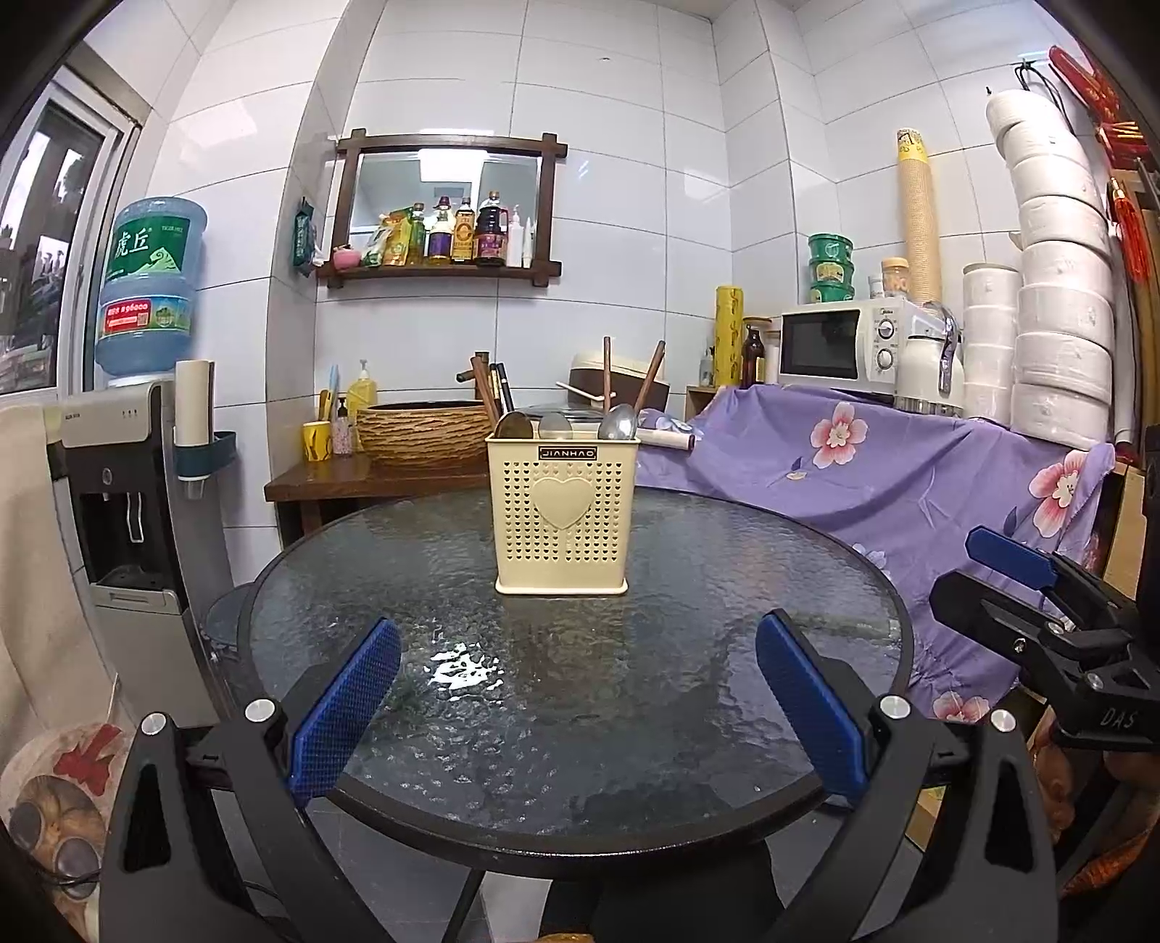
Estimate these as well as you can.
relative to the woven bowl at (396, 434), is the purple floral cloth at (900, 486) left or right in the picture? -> right
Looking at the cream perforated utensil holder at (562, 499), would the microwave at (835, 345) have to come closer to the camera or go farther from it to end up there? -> closer
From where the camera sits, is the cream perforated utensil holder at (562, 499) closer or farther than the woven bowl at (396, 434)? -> closer
